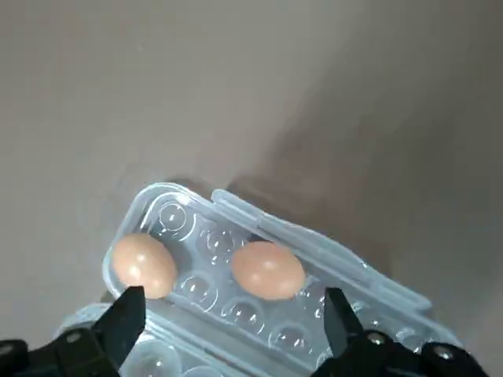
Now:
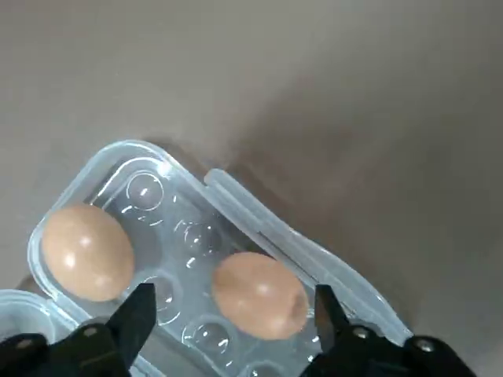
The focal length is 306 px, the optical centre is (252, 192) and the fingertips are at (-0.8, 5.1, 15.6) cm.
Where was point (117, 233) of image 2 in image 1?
[161, 249]
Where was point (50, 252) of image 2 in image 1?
[119, 270]
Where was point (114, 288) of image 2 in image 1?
[164, 288]
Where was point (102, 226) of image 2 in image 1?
[150, 246]
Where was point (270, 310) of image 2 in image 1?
[277, 278]
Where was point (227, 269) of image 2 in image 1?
[241, 256]
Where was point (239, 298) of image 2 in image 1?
[253, 275]
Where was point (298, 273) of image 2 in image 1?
[292, 249]
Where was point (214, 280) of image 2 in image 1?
[234, 269]
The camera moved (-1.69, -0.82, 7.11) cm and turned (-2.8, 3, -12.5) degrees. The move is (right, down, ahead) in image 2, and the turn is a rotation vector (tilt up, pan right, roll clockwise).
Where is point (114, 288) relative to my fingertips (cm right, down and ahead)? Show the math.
Same point in image 1: (164, 288)
Lens distortion: small
With the camera's turn undone = (164, 288) rotated by (2.8, -3, 12.5) degrees = (130, 250)
Parallax in y = 250 - 288 = -38 px
Pixels from centre = 250 - 192 = 58 px
Depth = (focal length · move down - pixels from centre · move ahead) / parallax = (306 · (-0.82) - 58 · 7.11) / (-38) = (-250.92 - 412.38) / (-38) = -663.3 / (-38) = 17.5 cm
Right of the camera = (x - centre x) · depth / focal length = (114 - 252) · 17.5 / 306 = -7.9 cm
Down from the camera = (y - centre y) · depth / focal length = (288 - 192) · 17.5 / 306 = 5.5 cm
From the fingertips = (right, down, depth) - fingertips = (-7.9, 5.5, 17.5) - (-0.8, 5.1, 15.6) = (-7.1, 0.4, 1.9) cm
Between the fingers? no
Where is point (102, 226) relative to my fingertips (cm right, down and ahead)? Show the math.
Same point in image 1: (150, 246)
Lens distortion: small
With the camera's turn undone = (150, 246) rotated by (2.8, -3, 12.5) degrees = (125, 206)
Parallax in x = 125 - 102 = 23 px
Pixels from centre = 125 - 252 = -127 px
Depth = (focal length · move right - pixels from centre · move ahead) / parallax = (306 · (-1.69) - (-127) · 7.11) / 23 = (-517.14 - (-902.97)) / 23 = 385.83 / 23 = 16.8 cm
Right of the camera = (x - centre x) · depth / focal length = (102 - 252) · 16.8 / 306 = -8.2 cm
Down from the camera = (y - centre y) · depth / focal length = (226 - 192) · 16.8 / 306 = 1.9 cm
From the fingertips = (right, down, depth) - fingertips = (-8.2, 1.9, 16.8) - (-0.8, 5.1, 15.6) = (-7.4, -3.2, 1.2) cm
Between the fingers? no
